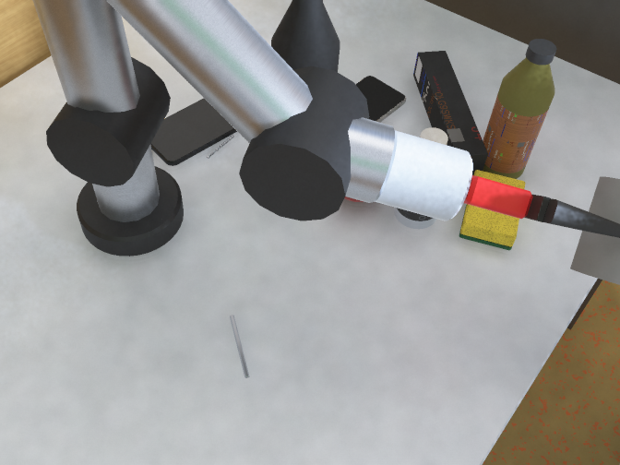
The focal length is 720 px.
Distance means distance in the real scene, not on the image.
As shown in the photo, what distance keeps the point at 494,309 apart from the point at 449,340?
69 mm

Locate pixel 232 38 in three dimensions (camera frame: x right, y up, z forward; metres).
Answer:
(-0.062, 0.156, 0.578)

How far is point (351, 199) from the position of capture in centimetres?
87.6

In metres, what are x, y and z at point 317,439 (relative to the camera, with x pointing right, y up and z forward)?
(0.008, -0.203, 0.709)

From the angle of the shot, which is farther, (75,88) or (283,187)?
(75,88)

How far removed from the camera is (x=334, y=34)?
2.557 ft

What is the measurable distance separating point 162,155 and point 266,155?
36.5cm

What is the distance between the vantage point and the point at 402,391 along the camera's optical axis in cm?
74.5

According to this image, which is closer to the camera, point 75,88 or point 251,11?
point 75,88

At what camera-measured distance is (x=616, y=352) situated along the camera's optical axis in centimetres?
154.6

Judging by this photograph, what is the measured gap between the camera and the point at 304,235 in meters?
0.865

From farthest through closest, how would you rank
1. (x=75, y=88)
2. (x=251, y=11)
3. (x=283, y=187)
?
(x=251, y=11), (x=75, y=88), (x=283, y=187)

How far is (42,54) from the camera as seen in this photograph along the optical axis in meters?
1.064

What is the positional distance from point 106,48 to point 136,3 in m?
0.098

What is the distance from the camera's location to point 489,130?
0.898 meters

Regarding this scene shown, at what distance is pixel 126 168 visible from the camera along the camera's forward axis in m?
0.718

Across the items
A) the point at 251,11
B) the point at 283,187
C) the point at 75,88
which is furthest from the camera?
the point at 251,11

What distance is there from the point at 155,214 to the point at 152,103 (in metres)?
0.146

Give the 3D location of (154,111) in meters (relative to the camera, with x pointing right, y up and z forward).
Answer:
(-0.160, 0.125, 0.741)

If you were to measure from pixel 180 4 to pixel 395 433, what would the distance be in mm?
447

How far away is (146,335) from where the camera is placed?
0.771 meters

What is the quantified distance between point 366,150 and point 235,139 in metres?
0.376
